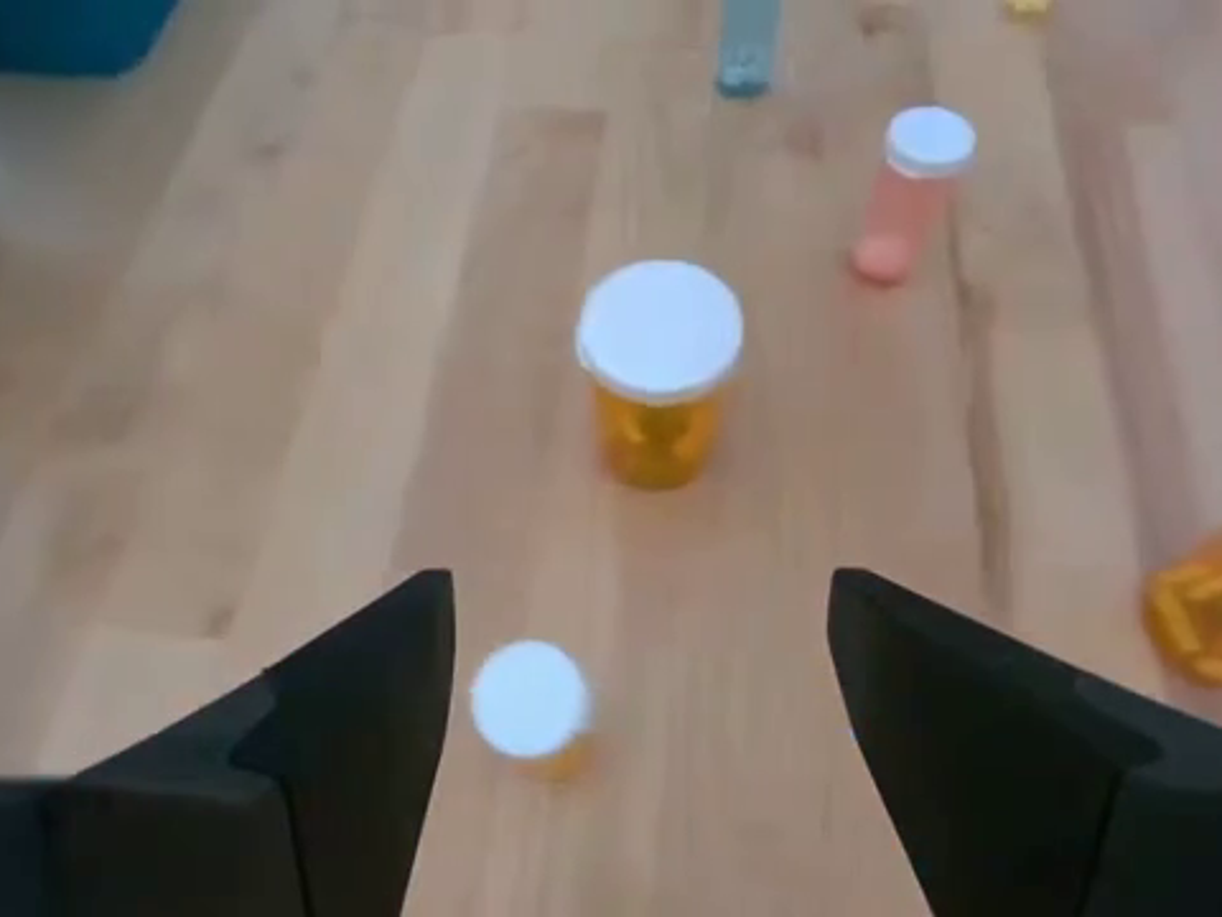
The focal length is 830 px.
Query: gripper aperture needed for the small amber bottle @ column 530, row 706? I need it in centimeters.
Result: That'd be about 2.7 cm.
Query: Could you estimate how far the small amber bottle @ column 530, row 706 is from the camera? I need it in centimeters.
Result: I'd estimate 18.5 cm.
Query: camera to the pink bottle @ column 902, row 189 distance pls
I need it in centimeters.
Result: Somewhere near 26.6 cm.
